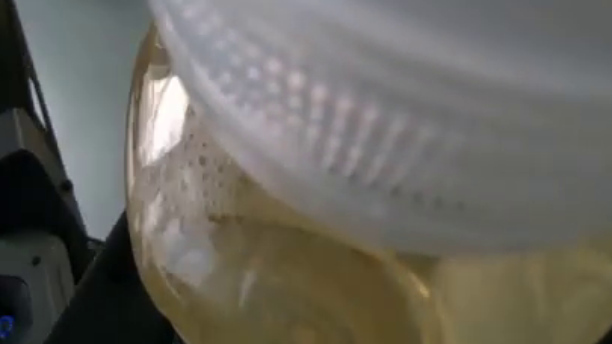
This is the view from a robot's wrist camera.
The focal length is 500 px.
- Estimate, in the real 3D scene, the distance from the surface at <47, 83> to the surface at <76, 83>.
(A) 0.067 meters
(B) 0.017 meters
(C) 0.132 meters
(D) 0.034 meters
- C
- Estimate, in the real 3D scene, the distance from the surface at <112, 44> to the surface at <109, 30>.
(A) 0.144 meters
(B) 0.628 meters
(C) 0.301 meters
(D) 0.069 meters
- D
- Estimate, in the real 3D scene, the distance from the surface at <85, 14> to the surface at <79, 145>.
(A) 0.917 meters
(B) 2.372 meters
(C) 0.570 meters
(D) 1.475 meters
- C
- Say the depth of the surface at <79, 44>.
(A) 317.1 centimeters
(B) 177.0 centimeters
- B
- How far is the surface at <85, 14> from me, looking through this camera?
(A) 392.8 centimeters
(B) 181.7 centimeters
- B
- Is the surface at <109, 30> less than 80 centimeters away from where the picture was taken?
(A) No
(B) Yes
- A
